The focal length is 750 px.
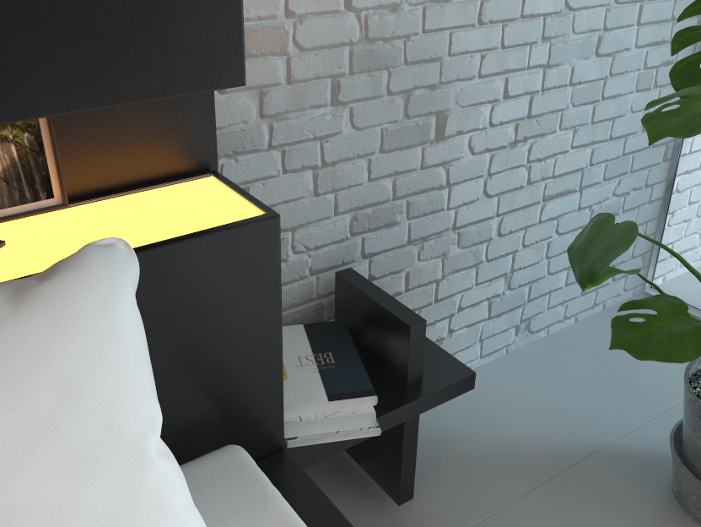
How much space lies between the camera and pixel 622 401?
77.3 inches

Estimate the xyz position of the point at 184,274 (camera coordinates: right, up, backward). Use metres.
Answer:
(-0.23, -0.02, -1.03)

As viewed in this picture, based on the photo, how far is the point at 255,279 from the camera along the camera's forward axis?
110 cm

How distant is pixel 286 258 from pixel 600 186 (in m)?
1.01

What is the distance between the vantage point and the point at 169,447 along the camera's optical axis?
1139 mm

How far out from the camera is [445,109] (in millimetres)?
1613

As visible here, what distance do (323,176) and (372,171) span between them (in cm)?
13

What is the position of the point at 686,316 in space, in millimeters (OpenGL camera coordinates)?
(692, -107, -1583)

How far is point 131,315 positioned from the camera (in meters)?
0.85

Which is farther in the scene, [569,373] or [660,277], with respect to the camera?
[660,277]

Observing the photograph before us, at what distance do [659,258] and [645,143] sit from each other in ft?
1.42

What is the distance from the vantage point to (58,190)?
1076mm

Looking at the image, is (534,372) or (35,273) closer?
(35,273)

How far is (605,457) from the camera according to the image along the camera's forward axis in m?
1.78

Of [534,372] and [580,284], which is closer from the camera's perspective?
[580,284]

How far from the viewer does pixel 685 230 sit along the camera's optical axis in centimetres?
229

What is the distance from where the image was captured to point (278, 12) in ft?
4.19

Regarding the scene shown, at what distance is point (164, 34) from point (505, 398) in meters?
1.34

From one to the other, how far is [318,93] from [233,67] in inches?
14.0

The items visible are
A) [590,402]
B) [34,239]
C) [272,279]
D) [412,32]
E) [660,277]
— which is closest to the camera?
[34,239]

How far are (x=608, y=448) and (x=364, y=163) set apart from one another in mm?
899

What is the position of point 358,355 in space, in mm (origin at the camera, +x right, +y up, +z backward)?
(14, -176, -1462)

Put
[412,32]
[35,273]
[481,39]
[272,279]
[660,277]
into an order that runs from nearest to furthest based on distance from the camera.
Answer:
[35,273], [272,279], [412,32], [481,39], [660,277]
